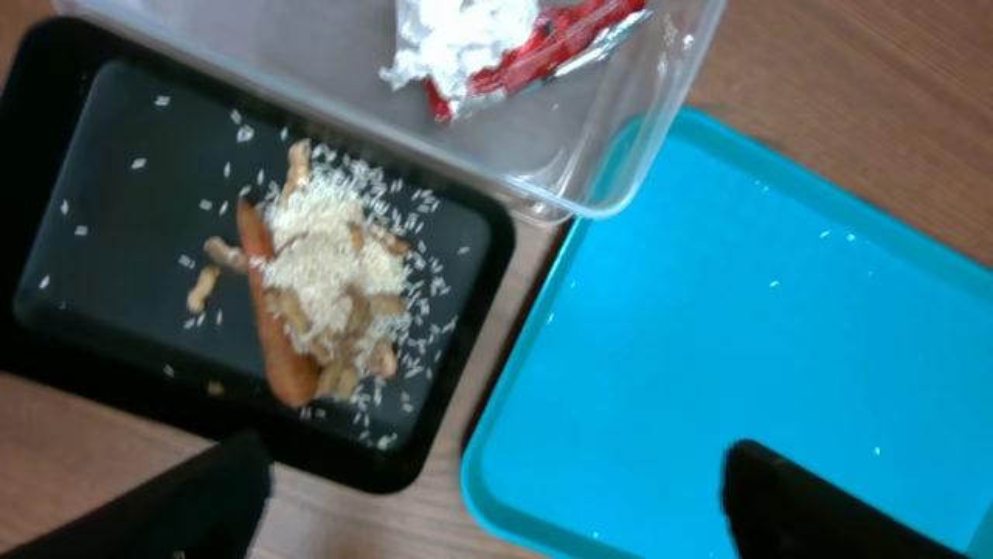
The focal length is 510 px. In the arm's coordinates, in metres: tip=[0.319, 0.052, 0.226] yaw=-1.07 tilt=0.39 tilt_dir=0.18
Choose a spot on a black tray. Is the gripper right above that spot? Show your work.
Black tray: pixel (95, 334)
Where the gripper would land: (448, 303)
Gap right in the image: about -0.213 m
Gap up in the image: about -0.018 m
Image right, in the arm's axes = (cos(yaw), sin(yaw)) = (cos(-1.07), sin(-1.07)) = (0.480, -0.877)
Image up, in the arm's axes = (-sin(yaw), cos(yaw)) = (0.877, 0.480)
Move = gap right * image right + gap up * image up = -0.213 * (0.480, -0.877) + (-0.018) * (0.877, 0.480) = (-0.118, 0.178) m
Target = tip + move = (0.319, 0.052) + (-0.118, 0.178) = (0.201, 0.230) m
Length of the move = sqrt((-0.118)^2 + 0.178^2) = 0.214 m
Lined up (within 0.02 m)? 0.214 >= 0.02, so no
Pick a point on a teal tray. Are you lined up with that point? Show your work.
Teal tray: pixel (753, 312)
Where the gripper would land: (448, 303)
Gap right in the image: about 0.211 m
Gap up in the image: about -0.007 m
Image right, in the arm's axes = (cos(yaw), sin(yaw)) = (cos(-1.07), sin(-1.07)) = (0.480, -0.877)
Image up, in the arm's axes = (-sin(yaw), cos(yaw)) = (0.877, 0.480)
Move = gap right * image right + gap up * image up = 0.211 * (0.480, -0.877) + (-0.007) * (0.877, 0.480) = (0.095, -0.188) m
Target = tip + move = (0.319, 0.052) + (0.095, -0.188) = (0.414, -0.136) m
Length of the move = sqrt(0.095^2 + (-0.188)^2) = 0.211 m
Lined up (within 0.02 m)? 0.211 >= 0.02, so no
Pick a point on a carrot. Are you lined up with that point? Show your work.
Carrot: pixel (290, 370)
Where the gripper would land: (448, 303)
Gap right in the image: about -0.092 m
Gap up in the image: about -0.035 m
Image right, in the arm's axes = (cos(yaw), sin(yaw)) = (cos(-1.07), sin(-1.07)) = (0.480, -0.877)
Image up, in the arm's axes = (-sin(yaw), cos(yaw)) = (0.877, 0.480)
Move = gap right * image right + gap up * image up = -0.092 * (0.480, -0.877) + (-0.035) * (0.877, 0.480) = (-0.075, 0.064) m
Target = tip + move = (0.319, 0.052) + (-0.075, 0.064) = (0.244, 0.116) m
Length of the move = sqrt((-0.075)^2 + 0.064^2) = 0.099 m
Lined up (within 0.02 m)? 0.099 >= 0.02, so no
